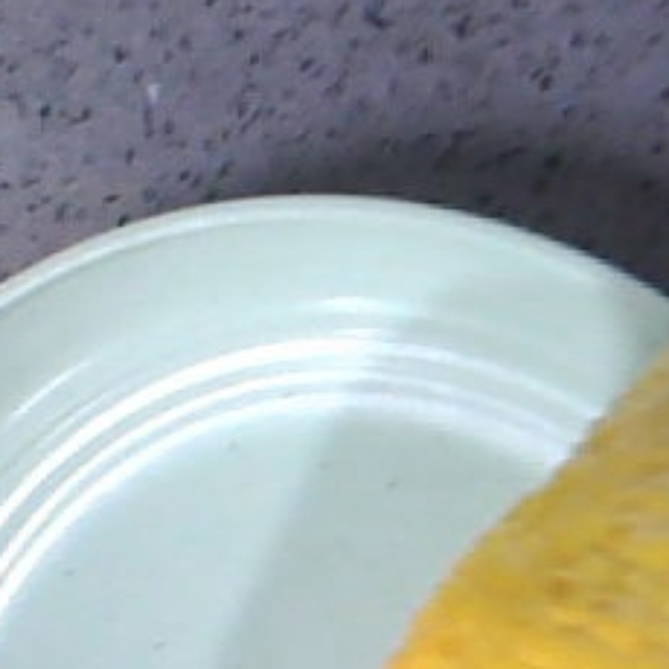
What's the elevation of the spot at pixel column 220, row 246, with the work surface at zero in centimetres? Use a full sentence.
The spot at pixel column 220, row 246 is 2.4 centimetres above the work surface.
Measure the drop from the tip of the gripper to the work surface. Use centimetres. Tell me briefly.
The fingertips are 8.1 centimetres off the work surface.
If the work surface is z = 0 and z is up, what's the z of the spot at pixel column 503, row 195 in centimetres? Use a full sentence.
Measured up from the work surface, the spot at pixel column 503, row 195 is at 0.0 centimetres.
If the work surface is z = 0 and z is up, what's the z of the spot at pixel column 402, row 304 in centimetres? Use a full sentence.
Measured up from the work surface, the spot at pixel column 402, row 304 is at 1.8 centimetres.
